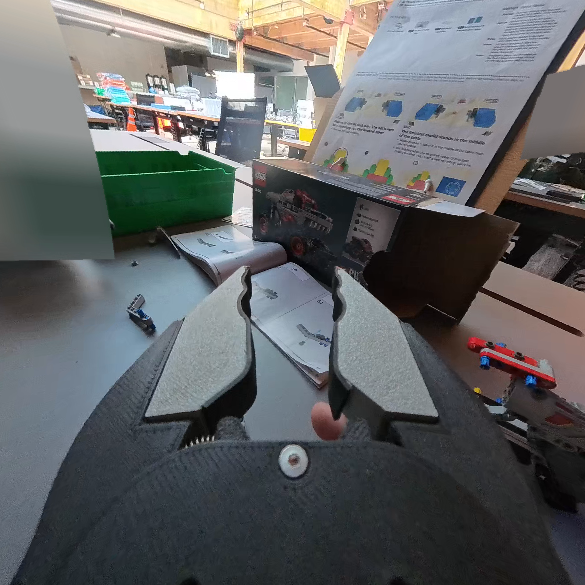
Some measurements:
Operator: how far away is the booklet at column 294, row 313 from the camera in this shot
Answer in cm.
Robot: 31.4
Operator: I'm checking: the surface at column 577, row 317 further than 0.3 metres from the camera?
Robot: yes
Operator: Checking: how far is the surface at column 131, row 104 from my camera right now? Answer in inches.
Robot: 178.0
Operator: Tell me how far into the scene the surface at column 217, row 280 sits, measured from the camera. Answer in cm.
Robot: 33.6
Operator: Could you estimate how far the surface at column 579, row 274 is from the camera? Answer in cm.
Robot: 127.2
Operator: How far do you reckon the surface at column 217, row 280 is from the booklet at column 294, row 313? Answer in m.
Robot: 0.116
